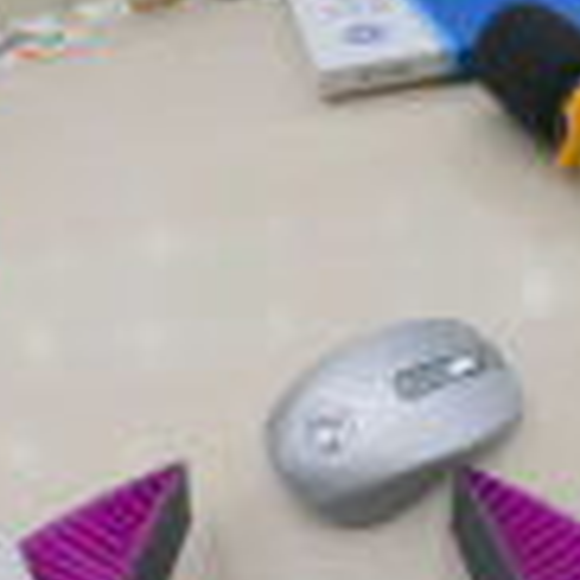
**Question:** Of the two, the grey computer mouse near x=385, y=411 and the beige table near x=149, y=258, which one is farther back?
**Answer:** I think the beige table.

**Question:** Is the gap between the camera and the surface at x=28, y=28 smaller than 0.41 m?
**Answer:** No

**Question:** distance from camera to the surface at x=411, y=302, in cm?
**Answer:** That's 25.3 cm.

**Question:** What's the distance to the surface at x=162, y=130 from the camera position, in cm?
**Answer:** 36.0 cm.

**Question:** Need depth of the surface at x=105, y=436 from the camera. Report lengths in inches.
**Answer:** 9.1 in.

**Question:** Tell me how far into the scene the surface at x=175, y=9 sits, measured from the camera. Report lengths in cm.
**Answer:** Roughly 49.1 cm.

